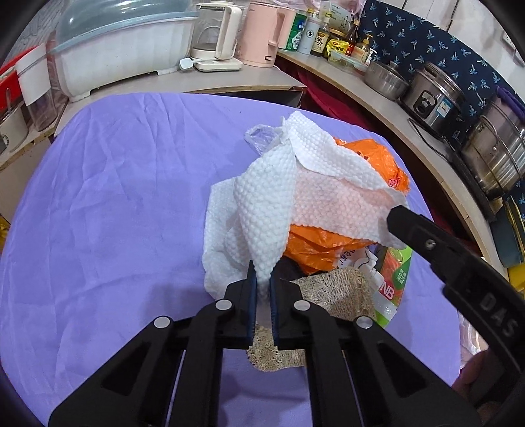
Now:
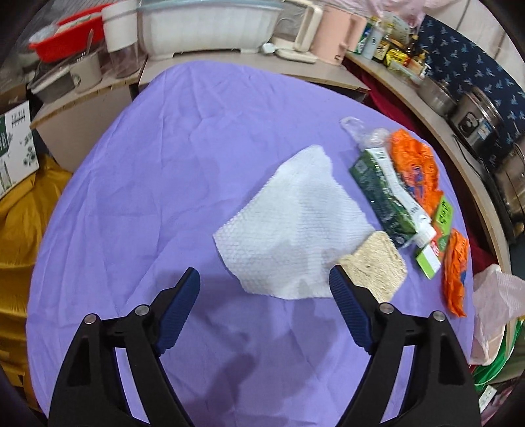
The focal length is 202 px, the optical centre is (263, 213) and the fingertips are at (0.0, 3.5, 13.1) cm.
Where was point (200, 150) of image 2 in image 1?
[77, 224]
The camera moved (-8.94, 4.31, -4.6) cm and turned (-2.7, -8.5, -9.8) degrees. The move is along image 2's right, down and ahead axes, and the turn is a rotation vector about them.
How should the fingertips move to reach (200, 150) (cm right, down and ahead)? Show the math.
In image 1: (77, 224)
Lens distortion: too large to triangulate
Depth ≈ 20.4 cm
Right of the camera ≈ -6.8 cm
Down from the camera ≈ -6.7 cm
Offset = (right, down, depth) - fingertips = (-6.8, -6.7, 20.4) - (0.0, 3.5, 13.1) = (-6.8, -10.2, 7.3) cm
Between the fingers? no
